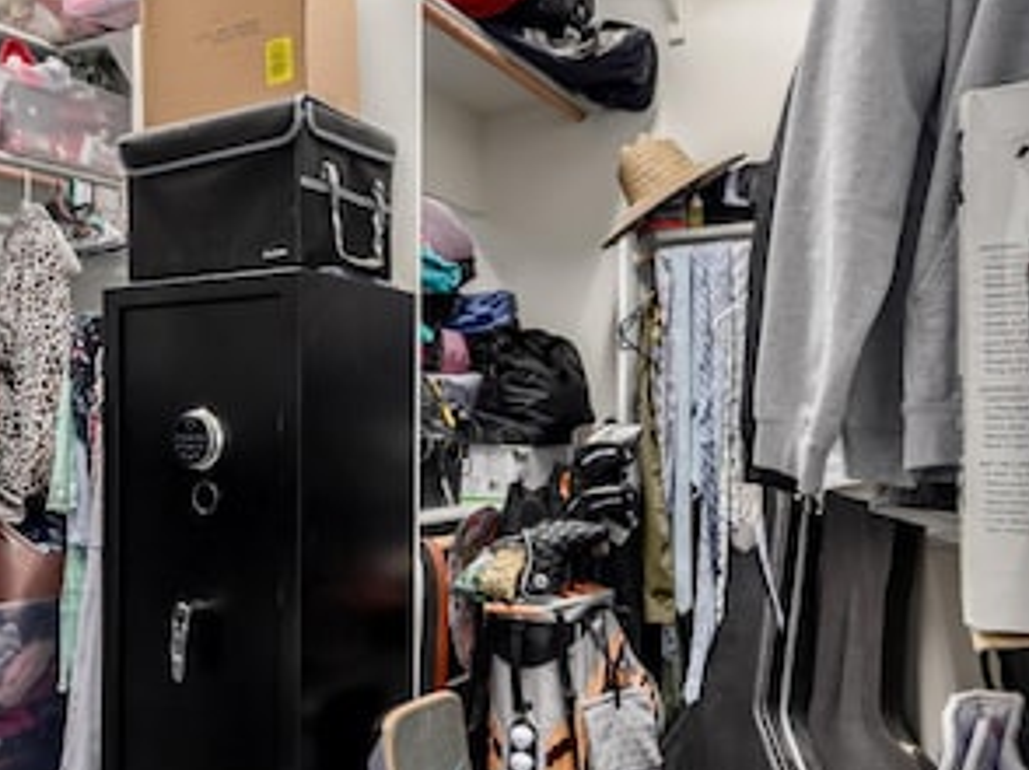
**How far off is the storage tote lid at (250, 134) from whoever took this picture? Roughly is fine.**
1.6 meters

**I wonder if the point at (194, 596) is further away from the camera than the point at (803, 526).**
nope

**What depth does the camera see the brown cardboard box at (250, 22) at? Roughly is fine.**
1.7 meters

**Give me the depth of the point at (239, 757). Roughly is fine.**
1.5 meters

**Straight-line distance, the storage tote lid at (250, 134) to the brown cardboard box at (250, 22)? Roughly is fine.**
0.2 meters

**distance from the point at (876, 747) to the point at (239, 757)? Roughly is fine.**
1.0 meters

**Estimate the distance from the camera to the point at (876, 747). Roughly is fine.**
1.7 meters

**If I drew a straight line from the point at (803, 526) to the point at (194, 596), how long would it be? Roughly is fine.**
1.0 meters

